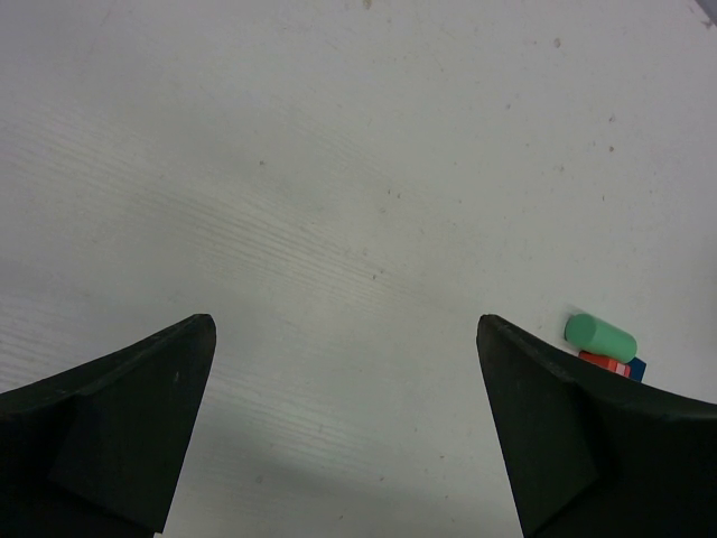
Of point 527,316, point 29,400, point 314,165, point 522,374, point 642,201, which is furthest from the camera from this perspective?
point 642,201

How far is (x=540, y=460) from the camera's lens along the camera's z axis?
99 mm

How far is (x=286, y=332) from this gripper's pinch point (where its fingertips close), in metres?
0.126

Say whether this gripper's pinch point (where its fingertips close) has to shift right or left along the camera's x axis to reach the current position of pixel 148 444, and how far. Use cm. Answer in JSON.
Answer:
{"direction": "left", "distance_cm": 4.4}

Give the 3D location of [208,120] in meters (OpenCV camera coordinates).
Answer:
(-0.089, -0.086, 0.245)

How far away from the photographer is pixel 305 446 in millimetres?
273

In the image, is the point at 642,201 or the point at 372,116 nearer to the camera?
the point at 372,116

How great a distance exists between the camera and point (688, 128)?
0.462m

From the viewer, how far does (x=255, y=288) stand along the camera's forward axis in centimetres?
25.8

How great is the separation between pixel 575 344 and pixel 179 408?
341 mm

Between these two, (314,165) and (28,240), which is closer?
(28,240)

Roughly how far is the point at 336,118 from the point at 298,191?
0.055 m

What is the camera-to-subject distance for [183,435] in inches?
4.89

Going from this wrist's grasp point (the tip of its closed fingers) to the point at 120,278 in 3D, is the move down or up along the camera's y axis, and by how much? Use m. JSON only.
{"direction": "up", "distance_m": 0.021}

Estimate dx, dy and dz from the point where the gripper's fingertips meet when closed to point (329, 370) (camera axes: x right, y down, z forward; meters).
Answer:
(-0.015, 0.038, 0.132)

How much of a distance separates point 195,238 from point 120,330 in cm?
6.2

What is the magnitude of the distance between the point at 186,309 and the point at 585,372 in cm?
20.8

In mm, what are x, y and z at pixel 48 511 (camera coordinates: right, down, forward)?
(-54, 41, 73)

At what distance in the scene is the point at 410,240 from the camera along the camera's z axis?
30.6 cm

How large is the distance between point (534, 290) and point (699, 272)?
25.7 cm

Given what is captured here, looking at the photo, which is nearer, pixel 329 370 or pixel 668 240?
pixel 329 370

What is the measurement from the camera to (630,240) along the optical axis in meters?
0.421

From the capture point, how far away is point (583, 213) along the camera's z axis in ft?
1.275

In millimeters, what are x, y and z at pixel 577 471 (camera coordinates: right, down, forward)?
(40, 38, 82)

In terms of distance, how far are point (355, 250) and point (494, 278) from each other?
0.122m

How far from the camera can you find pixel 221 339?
24.9 cm

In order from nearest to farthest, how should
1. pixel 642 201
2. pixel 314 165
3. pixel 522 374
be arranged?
1. pixel 522 374
2. pixel 314 165
3. pixel 642 201
